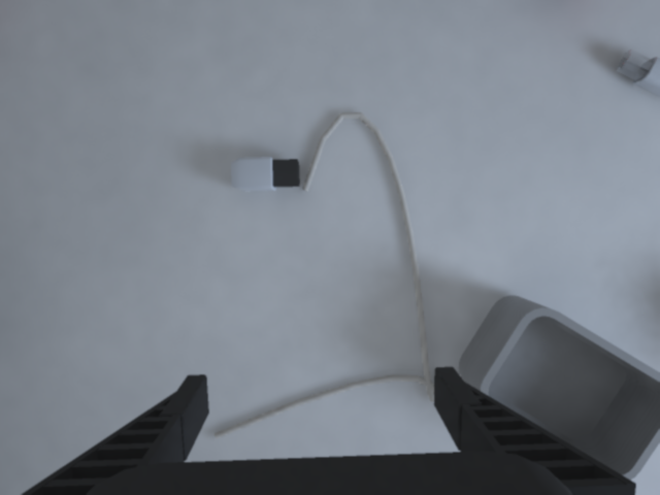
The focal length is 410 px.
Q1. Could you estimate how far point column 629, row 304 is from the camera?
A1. 27.2 cm

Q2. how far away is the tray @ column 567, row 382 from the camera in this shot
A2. 27.2 cm

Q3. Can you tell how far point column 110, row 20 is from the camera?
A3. 27.0 cm

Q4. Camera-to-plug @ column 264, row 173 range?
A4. 25.6 cm

